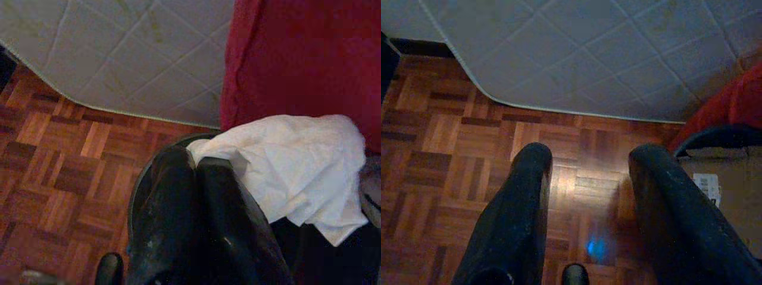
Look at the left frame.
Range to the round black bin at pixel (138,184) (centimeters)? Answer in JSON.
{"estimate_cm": 41.0}

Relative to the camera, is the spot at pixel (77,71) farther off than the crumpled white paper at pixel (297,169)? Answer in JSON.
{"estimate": true}

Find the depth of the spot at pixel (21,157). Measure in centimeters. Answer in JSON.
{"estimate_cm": 80.0}

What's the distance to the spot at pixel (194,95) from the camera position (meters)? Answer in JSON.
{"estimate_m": 0.568}

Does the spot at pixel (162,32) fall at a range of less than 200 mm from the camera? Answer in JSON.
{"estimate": false}

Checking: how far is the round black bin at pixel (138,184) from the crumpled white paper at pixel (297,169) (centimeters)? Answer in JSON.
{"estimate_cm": 34.8}

